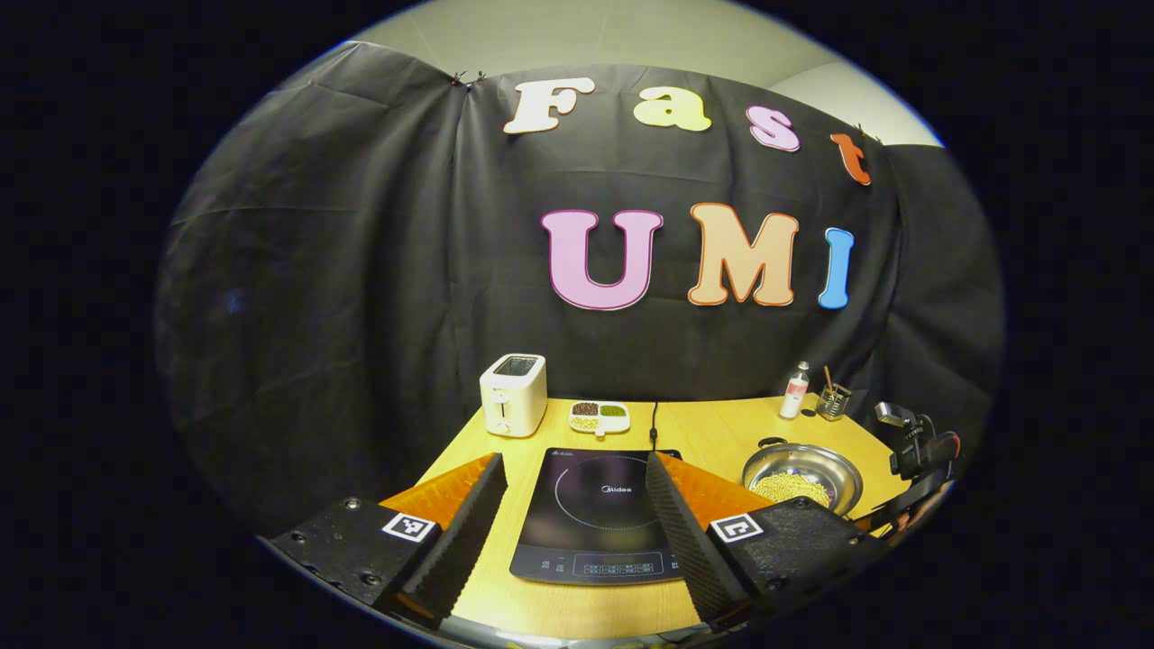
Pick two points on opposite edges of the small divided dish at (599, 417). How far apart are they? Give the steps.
Physical span ≈ 15.2 cm
Edges: (569, 418), (629, 420)
Span in pixels = √((629 - 569)² + (420 - 418)²) = 60 px
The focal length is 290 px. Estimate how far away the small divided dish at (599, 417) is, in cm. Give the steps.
Distance = focal length · physical span / span in pixels = 290 · 15.2 / 60 = 73.5 cm
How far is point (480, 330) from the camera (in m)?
0.782
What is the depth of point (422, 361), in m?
0.720
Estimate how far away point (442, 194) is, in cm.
67.0
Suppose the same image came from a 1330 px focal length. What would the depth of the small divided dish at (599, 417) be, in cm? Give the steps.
Distance = focal length · physical span / span in pixels = 1330 · 15.2 / 60 = 336.9 cm
